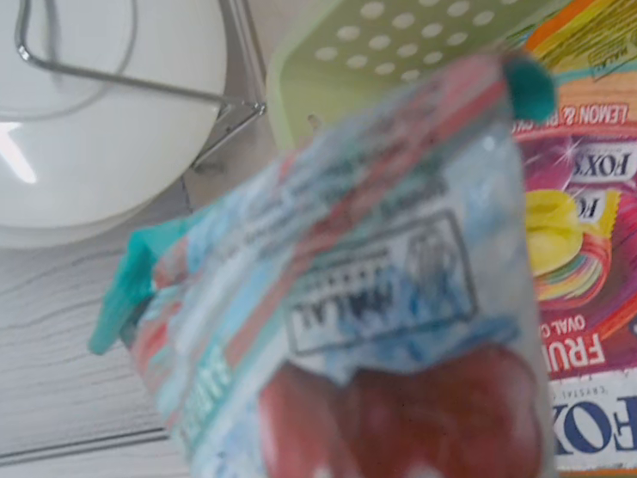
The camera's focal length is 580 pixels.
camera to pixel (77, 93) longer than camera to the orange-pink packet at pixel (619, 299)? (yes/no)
yes

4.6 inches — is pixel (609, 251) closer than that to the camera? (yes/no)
no

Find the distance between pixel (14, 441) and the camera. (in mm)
approx. 438 millimetres

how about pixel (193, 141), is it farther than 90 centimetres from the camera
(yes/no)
no

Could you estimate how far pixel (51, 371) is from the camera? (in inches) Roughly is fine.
approx. 18 inches

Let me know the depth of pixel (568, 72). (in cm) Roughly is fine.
approx. 19 centimetres

